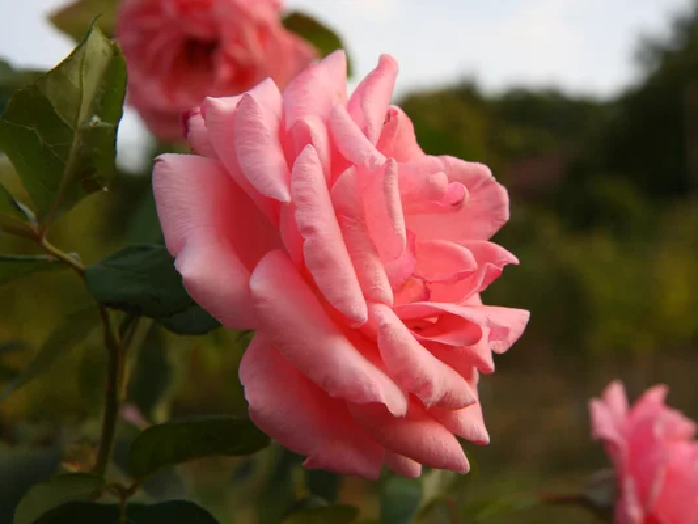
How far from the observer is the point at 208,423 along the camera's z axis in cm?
23

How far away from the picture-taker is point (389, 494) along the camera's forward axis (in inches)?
12.5

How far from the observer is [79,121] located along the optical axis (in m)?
0.21

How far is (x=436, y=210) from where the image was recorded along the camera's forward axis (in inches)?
8.4

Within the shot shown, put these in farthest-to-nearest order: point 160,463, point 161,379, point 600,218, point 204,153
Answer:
point 600,218 → point 161,379 → point 160,463 → point 204,153

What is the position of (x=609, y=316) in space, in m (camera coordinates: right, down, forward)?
(1.16, 0.24, 3.36)

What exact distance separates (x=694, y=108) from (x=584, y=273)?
4.23m

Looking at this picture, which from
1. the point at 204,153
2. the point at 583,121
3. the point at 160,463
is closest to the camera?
the point at 204,153

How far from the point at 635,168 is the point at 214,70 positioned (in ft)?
23.7

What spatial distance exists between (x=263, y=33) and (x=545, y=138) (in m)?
8.96

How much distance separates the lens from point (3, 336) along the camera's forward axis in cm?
178

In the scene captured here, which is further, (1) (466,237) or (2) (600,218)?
(2) (600,218)

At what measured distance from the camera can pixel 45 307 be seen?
6.87ft

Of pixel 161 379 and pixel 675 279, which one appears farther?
pixel 675 279

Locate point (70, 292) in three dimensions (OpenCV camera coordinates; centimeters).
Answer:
(-79, 9, 213)

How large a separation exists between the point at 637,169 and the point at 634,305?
415cm

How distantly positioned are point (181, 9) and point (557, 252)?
140 inches

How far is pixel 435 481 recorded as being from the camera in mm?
339

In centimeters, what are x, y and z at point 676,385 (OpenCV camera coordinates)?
(131, 49, 301)

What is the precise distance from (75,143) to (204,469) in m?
2.19

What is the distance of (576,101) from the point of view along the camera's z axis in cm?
1014

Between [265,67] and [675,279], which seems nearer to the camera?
[265,67]

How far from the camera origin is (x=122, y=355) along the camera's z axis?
238 millimetres
